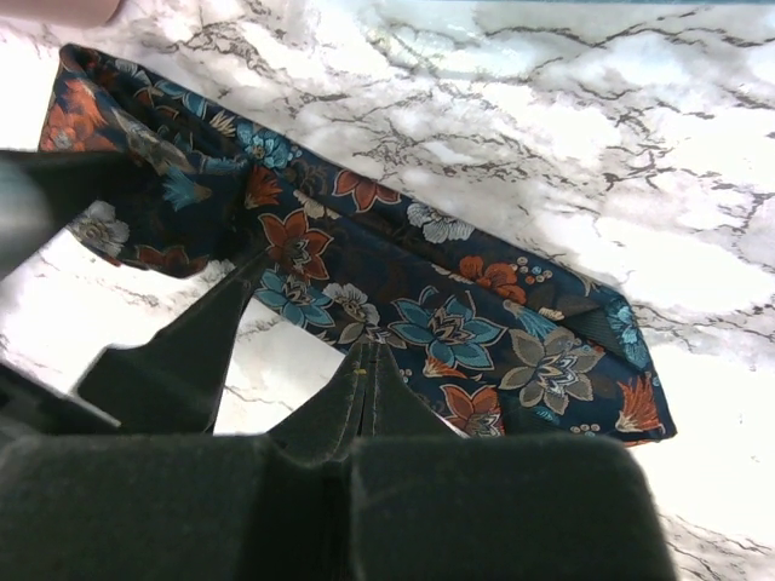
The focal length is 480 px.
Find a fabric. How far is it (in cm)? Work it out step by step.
Pixel: (488, 326)
Opposite edges: (44, 127), (674, 424)
Size in the image = sqrt((674 - 44)^2 + (424 - 127)^2) = 696 px
Physical size: about 25.7 cm
Depth = focal length * physical size / size in the image = 480 * 25.7 / 696 = 17.7 cm
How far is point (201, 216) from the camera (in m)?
0.187
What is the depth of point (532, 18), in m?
0.149
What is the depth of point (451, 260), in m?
0.176
